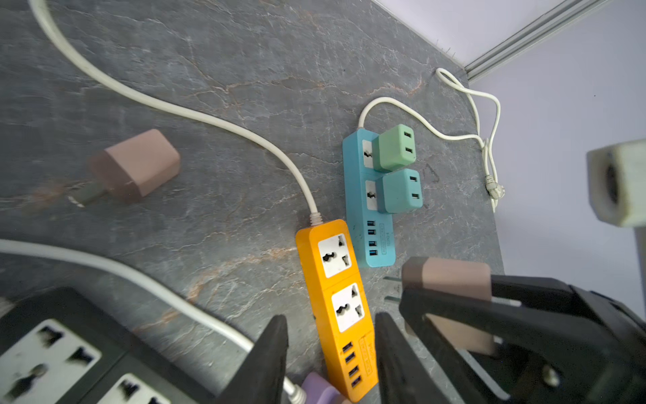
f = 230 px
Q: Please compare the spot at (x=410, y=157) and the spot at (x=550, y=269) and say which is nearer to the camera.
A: the spot at (x=410, y=157)
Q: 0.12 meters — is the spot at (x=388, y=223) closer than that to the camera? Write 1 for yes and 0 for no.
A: 0
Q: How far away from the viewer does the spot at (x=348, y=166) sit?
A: about 0.290 meters
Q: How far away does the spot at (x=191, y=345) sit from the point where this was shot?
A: about 0.177 meters
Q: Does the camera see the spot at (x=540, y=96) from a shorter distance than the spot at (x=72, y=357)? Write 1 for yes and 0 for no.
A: 0
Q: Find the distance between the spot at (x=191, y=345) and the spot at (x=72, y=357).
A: about 0.068 meters
